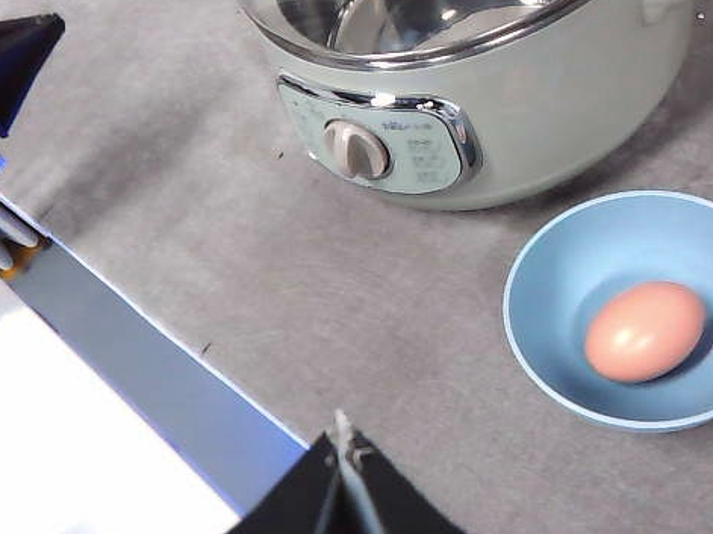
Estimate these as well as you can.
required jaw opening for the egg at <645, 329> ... 2.3 inches.
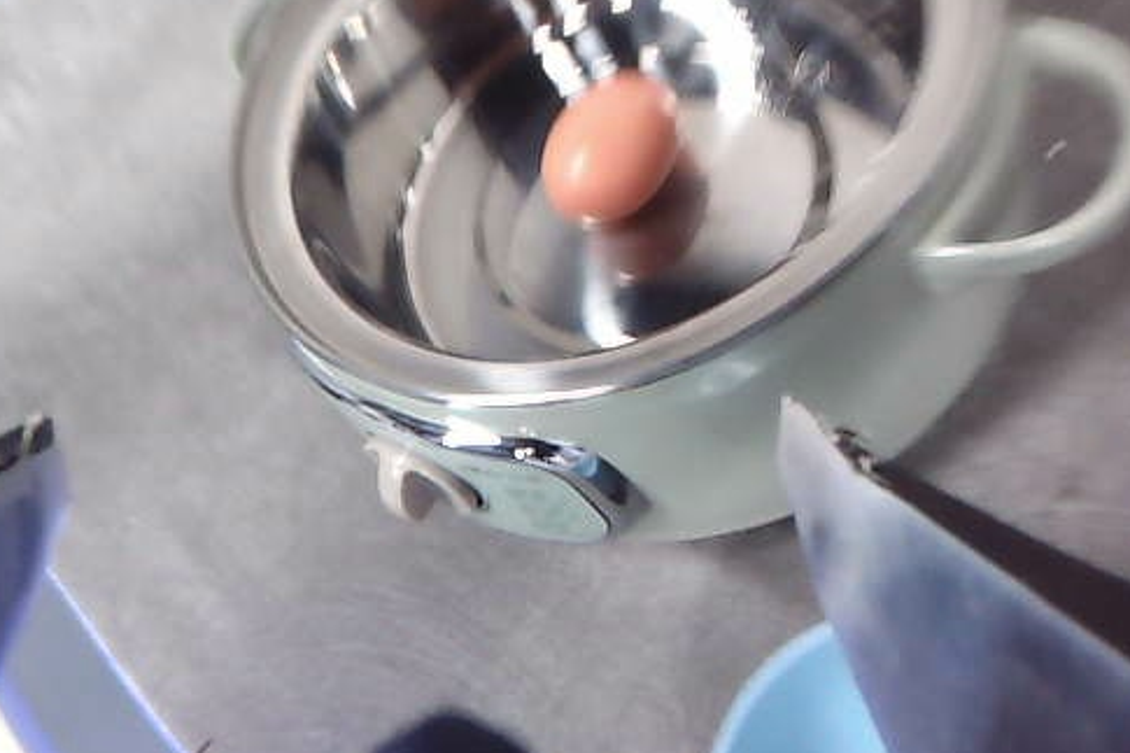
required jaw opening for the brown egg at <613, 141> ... 1.7 inches.
